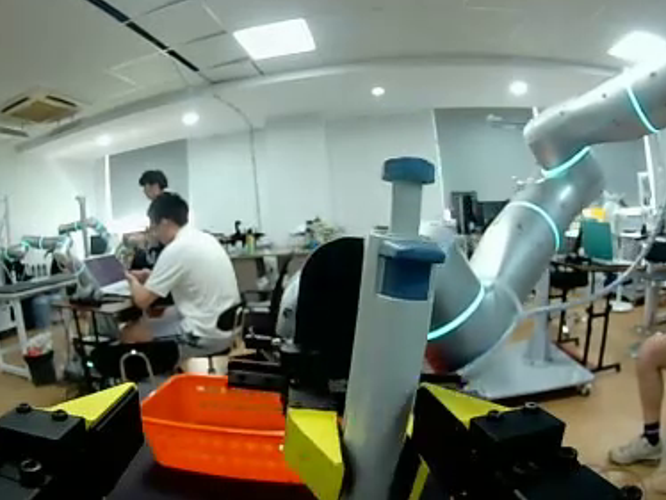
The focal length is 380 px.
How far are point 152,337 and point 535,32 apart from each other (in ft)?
12.804

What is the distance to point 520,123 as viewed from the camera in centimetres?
208.3

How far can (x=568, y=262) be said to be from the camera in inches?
84.99

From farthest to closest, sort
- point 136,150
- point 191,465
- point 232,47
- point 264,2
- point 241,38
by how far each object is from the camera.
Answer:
point 136,150 > point 232,47 > point 241,38 > point 264,2 > point 191,465

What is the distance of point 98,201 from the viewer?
569.1 centimetres

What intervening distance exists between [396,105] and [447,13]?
7.806 ft

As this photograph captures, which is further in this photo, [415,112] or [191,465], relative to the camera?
[415,112]

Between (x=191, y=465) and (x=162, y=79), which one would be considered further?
(x=162, y=79)

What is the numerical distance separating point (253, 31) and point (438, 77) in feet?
7.251

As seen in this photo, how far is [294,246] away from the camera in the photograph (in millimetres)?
4470

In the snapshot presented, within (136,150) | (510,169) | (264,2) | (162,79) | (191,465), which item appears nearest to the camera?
(191,465)

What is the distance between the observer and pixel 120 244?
2844 mm

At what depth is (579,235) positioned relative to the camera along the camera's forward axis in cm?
282.4

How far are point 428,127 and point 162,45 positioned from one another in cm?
377.2

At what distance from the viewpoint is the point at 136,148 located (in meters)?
5.553

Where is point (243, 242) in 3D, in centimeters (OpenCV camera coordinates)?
(-109.4, -8.7, 453.4)

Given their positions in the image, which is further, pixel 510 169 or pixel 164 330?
pixel 510 169

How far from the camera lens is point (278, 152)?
5.196 meters

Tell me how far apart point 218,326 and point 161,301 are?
0.385 meters

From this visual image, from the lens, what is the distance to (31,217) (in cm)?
412.4

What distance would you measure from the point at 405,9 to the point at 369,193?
115.95 inches

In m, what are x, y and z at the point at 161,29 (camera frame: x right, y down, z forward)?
(-1.231, -1.692, 2.285)

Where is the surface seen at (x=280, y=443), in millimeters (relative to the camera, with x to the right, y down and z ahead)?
(-53, 219, 384)
